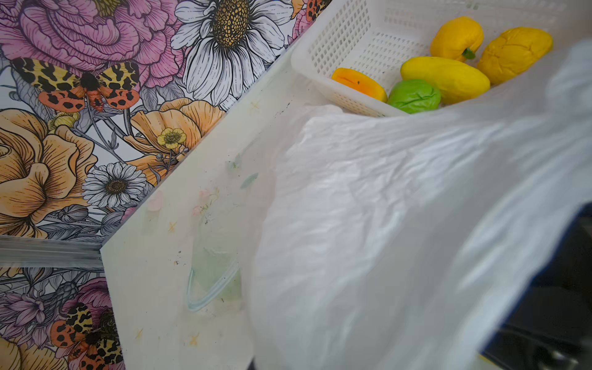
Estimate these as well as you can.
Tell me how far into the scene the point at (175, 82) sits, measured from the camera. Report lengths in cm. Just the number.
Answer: 45.1
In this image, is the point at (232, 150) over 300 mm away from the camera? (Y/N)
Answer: Y
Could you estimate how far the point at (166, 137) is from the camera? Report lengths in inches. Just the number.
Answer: 20.1
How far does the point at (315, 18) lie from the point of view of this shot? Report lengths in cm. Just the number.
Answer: 57.2
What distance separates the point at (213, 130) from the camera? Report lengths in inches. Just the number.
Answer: 21.2
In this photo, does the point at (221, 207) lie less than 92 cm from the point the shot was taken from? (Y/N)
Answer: Y
